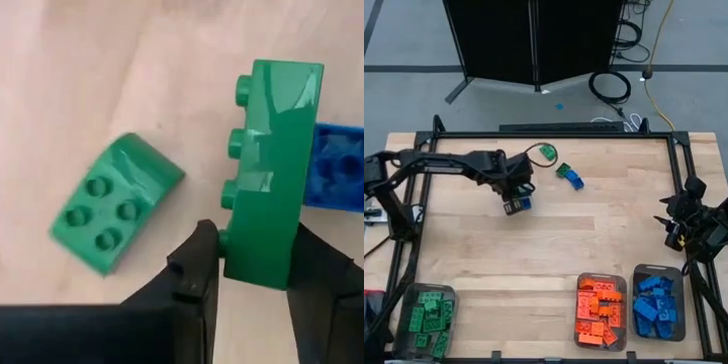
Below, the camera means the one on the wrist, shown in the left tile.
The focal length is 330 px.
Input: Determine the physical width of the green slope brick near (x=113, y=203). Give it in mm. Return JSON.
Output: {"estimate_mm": 30}
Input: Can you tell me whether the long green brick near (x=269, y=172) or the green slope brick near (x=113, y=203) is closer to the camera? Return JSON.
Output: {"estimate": "long green brick"}
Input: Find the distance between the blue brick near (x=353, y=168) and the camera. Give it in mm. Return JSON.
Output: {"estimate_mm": 120}
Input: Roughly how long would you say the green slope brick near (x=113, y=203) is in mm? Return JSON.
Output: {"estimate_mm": 56}
